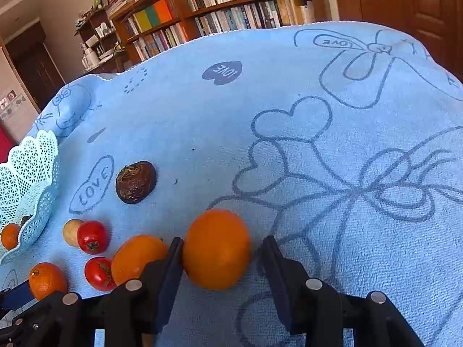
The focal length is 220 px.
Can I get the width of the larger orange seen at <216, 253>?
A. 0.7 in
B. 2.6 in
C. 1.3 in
C
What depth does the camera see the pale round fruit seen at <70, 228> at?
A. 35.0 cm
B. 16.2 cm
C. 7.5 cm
B
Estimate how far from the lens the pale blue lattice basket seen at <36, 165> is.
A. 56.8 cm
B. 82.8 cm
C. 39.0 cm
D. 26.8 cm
D
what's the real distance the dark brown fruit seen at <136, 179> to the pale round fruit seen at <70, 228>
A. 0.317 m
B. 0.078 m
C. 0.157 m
B
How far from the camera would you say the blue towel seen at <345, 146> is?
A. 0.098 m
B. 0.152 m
B
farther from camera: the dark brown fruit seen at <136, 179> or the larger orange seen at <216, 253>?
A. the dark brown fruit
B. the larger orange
A
